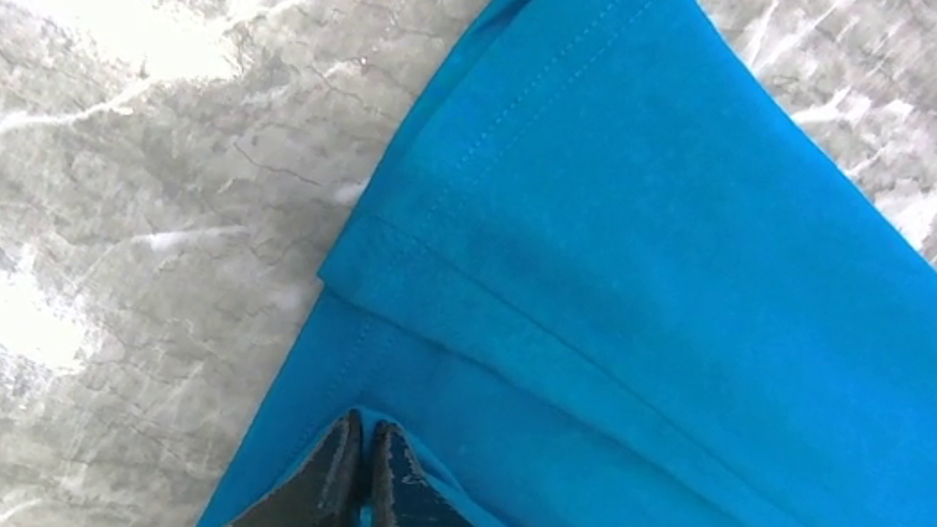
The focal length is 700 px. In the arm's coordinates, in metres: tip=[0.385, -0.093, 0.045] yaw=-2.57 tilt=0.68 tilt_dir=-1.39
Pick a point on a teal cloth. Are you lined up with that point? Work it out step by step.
Teal cloth: pixel (658, 348)
Where the gripper would land, going straight down: (340, 392)
Gap right in the picture ≈ 0.087 m
Gap up in the picture ≈ 0.008 m
Picture right, in the arm's axes = (cos(yaw), sin(yaw)) = (cos(-2.57), sin(-2.57)) = (-0.841, -0.541)
Picture up, in the arm's axes = (-sin(yaw), cos(yaw)) = (0.541, -0.841)
Move = gap right * picture right + gap up * picture up = 0.087 * (-0.841, -0.541) + 0.008 * (0.541, -0.841) = (-0.069, -0.054) m
Goal = tip + move = (0.385, -0.093) + (-0.069, -0.054) = (0.316, -0.147) m
Distance to move = sqrt((-0.069)^2 + (-0.054)^2) = 0.088 m
Lined up (within 0.02 m)? 0.088 >= 0.02, so no
